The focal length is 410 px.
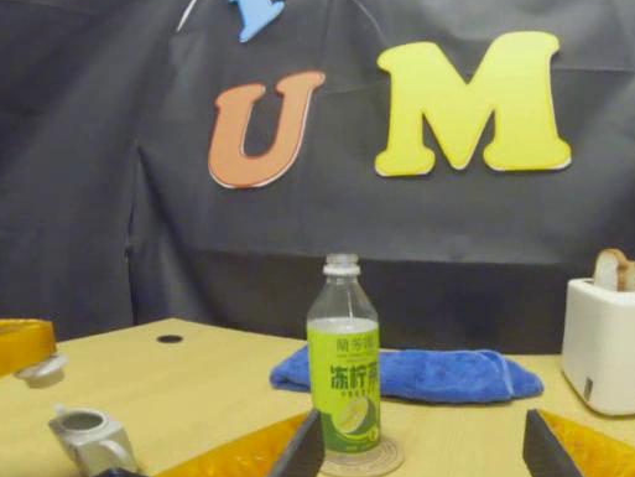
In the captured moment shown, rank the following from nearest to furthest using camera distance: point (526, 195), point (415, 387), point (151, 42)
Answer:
point (415, 387) < point (526, 195) < point (151, 42)

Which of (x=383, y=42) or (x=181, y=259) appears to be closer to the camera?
(x=383, y=42)

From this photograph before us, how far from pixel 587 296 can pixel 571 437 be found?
386mm

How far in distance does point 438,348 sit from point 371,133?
478 millimetres

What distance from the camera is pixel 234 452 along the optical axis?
0.112 m

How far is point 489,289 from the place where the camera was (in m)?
0.598

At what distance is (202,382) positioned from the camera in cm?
54.3

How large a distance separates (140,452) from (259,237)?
0.600 m

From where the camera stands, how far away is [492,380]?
17.97 inches

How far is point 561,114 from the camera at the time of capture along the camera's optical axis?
0.538 m

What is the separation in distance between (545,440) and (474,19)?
0.843 metres

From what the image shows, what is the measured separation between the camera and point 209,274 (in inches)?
37.57

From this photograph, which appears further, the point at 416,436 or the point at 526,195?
the point at 526,195

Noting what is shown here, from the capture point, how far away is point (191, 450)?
337 mm

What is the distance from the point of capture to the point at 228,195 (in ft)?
3.082

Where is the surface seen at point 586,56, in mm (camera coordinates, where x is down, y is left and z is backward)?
(-382, -449, -514)

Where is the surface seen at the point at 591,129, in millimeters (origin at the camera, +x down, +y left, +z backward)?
(-209, -430, -507)
